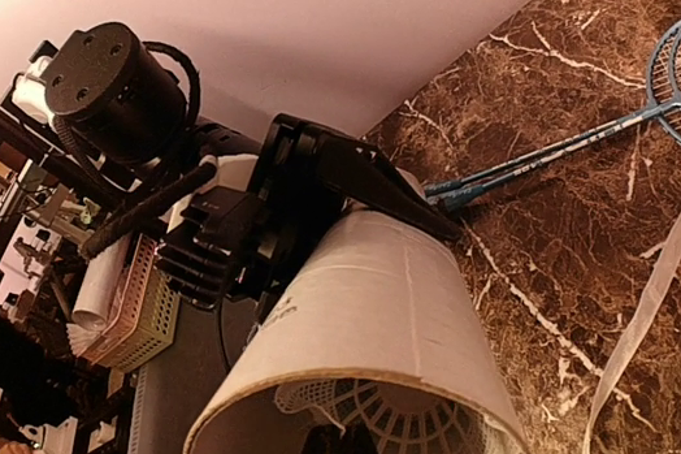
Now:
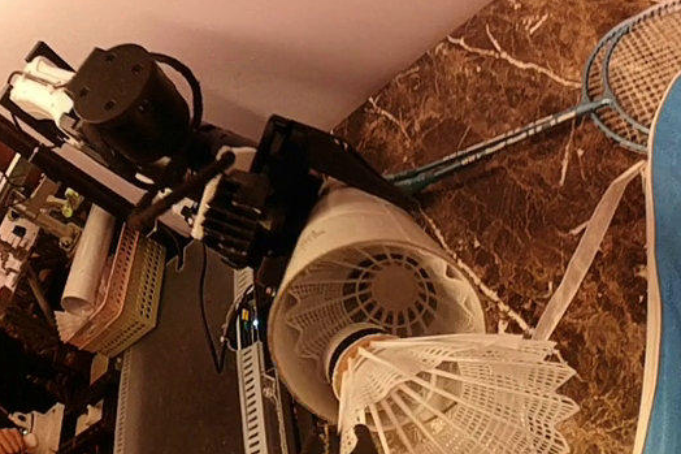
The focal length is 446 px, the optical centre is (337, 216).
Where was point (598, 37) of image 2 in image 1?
[658, 33]
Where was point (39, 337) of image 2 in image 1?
[61, 342]
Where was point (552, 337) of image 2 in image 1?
[622, 380]
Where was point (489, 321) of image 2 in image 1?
[547, 359]
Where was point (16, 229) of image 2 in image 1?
[39, 233]
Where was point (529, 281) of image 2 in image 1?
[595, 312]
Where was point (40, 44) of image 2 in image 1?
[45, 44]
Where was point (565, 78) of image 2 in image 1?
[626, 78]
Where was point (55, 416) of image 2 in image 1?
[67, 431]
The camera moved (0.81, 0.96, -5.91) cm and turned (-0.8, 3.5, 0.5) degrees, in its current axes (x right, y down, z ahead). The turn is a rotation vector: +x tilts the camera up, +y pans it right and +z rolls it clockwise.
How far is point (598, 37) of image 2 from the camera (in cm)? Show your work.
Match in image 1: (658, 33)
Lens distortion: too large to triangulate
Estimated depth ≈ 44.0 cm
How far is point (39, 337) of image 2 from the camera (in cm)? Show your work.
Match in image 1: (61, 342)
Lens distortion: too large to triangulate
Estimated depth ≈ 272.6 cm
